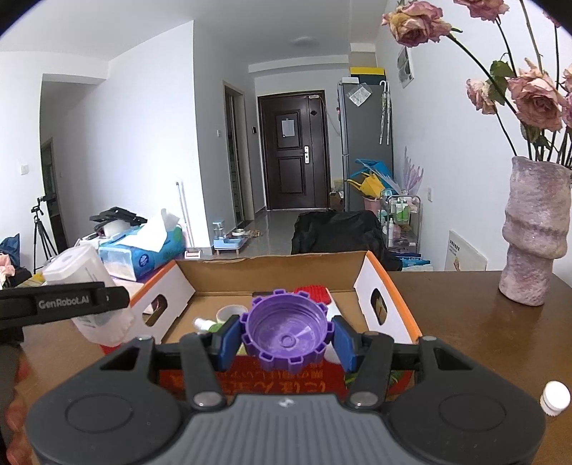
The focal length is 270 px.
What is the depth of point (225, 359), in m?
0.096
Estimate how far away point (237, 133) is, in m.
3.677
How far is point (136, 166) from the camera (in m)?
2.574
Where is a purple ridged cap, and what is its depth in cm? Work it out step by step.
Location: (286, 331)
Edge pixels: (245, 348), (326, 315)
Size in pixels = √((326 - 245)² + (348 - 315)²) = 87 px
Actual size ≈ 4.6 cm
Depth = focal length · actual size / size in pixels = 270 · 4.6 / 87 = 14.3 cm
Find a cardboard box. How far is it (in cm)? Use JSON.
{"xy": [272, 272], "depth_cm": 42.6}
